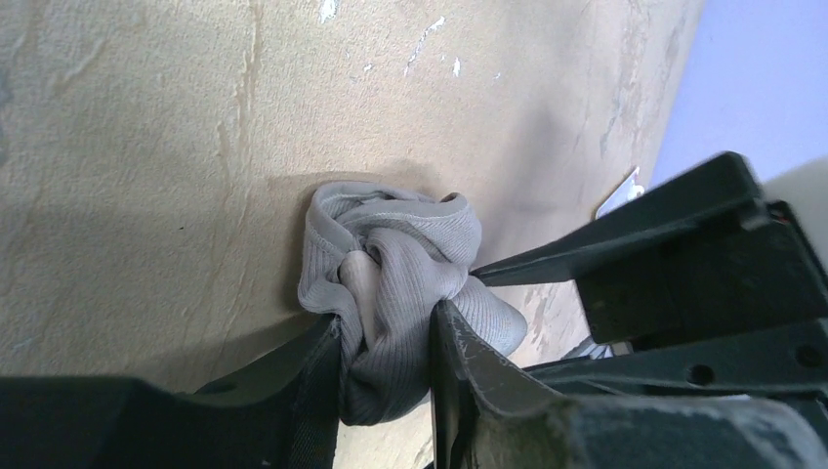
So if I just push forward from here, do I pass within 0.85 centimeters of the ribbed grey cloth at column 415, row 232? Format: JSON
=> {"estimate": false}
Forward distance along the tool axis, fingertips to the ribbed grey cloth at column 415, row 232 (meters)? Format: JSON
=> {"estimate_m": 0.020}
